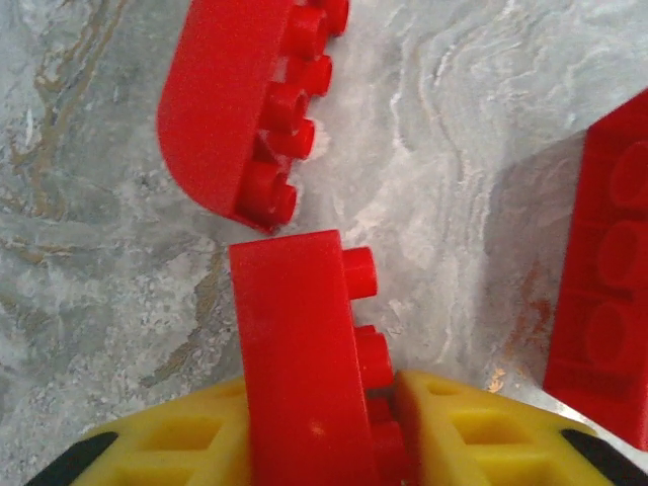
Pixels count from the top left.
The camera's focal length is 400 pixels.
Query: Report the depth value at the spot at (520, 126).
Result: Approx. 9.6 centimeters.
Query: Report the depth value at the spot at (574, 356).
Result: Approx. 7.9 centimeters.
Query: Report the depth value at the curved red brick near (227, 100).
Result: Approx. 6.9 centimeters.
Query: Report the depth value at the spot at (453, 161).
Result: Approx. 9.7 centimeters.
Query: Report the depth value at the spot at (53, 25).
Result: Approx. 11.1 centimeters.
